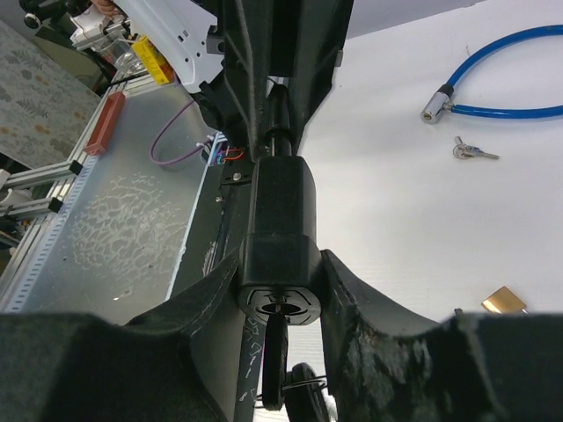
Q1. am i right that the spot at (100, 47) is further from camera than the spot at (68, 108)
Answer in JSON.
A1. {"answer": false}

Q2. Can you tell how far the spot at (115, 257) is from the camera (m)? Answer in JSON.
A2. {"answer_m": 0.603}

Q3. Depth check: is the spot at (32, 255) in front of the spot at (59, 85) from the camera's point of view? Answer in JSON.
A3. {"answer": true}

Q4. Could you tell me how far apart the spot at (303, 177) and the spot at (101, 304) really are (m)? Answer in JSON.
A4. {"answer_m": 0.546}

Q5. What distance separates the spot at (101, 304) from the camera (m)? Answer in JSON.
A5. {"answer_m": 0.556}

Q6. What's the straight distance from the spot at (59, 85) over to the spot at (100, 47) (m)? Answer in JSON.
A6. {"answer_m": 1.142}

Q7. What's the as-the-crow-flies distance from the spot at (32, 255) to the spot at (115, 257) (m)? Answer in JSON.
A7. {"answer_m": 0.248}

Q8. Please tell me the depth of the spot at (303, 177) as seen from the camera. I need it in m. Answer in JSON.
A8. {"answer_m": 0.133}

